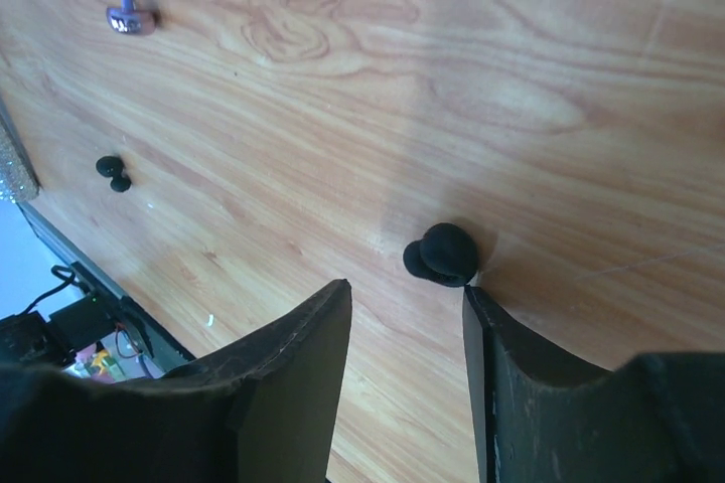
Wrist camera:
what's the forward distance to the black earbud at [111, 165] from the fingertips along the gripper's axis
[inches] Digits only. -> 6
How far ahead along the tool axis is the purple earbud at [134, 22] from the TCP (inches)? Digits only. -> 4
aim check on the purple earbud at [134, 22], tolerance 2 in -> no
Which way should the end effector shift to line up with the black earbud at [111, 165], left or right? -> left
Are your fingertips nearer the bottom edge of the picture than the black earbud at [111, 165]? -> yes
